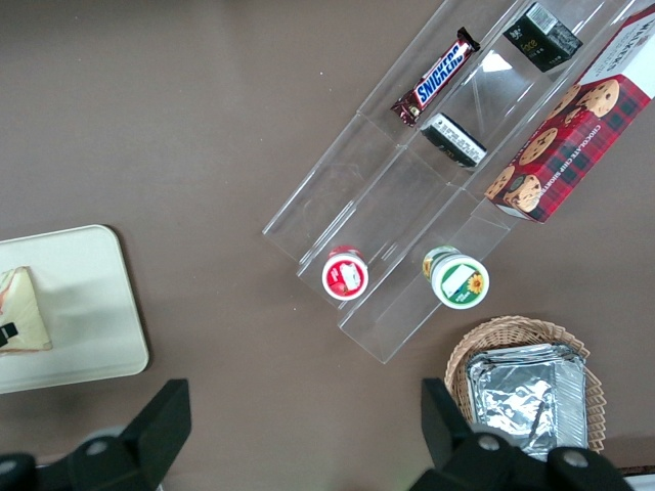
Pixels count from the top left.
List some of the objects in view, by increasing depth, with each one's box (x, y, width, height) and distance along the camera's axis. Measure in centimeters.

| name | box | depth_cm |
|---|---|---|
| white jar green label | [423, 247, 66, 62] | 39.6 |
| white jar red label | [322, 247, 46, 54] | 43.2 |
| chocolate bar | [422, 114, 65, 54] | 43.8 |
| chocolate bar | [391, 28, 89, 99] | 47.9 |
| clear plastic tray | [264, 0, 384, 362] | 61.0 |
| wicker basket | [444, 316, 162, 136] | 62.5 |

